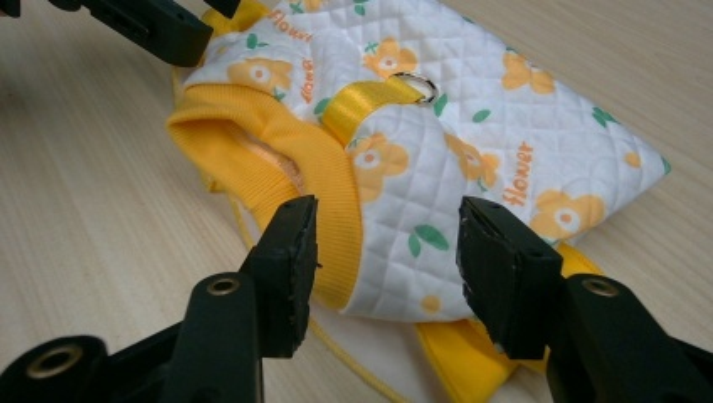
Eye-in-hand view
d(the yellow strap at pixel column 359, row 101, point column 234, row 138) (millimeters): 63
nearer item, point column 456, row 316 vs the yellow strap at pixel column 359, row 101: point column 456, row 316
measured distance point column 456, row 316 to point column 596, row 162 (millimeters): 85
distance camera to point column 559, row 148 (millimeters): 153
camera range to point column 439, row 366 (millimeters): 132
farther one between point column 207, row 240 and point column 596, row 162: point column 207, row 240
measured distance point column 224, row 289 to point column 207, row 240 (millimeters): 117
point column 234, row 138 depth estimate (millimeters): 173
